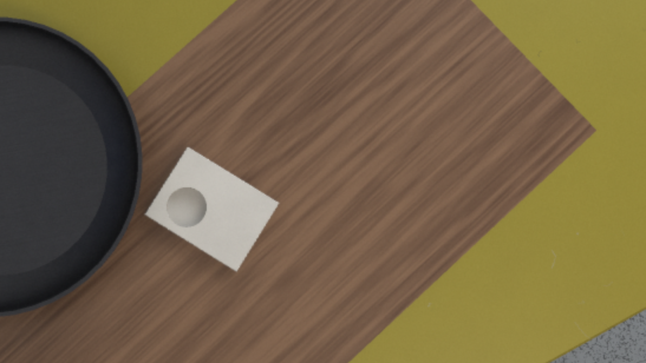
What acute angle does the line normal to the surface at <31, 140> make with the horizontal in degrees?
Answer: 90 degrees
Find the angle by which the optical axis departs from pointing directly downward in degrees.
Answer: 7 degrees
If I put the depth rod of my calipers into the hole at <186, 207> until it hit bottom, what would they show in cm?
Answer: 0.7 cm
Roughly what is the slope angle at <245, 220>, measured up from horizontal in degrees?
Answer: 0 degrees
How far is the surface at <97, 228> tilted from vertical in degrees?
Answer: 60 degrees
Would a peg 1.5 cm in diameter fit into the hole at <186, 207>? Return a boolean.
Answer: true
